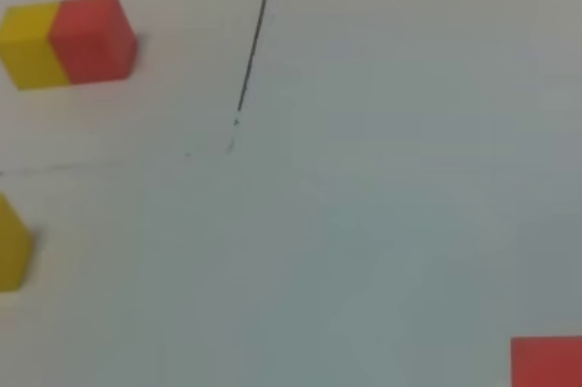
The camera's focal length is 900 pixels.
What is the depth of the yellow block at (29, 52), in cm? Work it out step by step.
Actual size ~ 5.0 cm
Edges: (23, 7), (34, 87)
Size in the image = sqrt((34 - 23)**2 + (87 - 7)**2) = 81 px
Depth = focal length * actual size / size in the image = 900 * 5.0 / 81 = 55.6 cm
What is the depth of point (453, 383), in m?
0.406
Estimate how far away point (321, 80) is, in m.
0.558
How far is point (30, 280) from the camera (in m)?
0.488
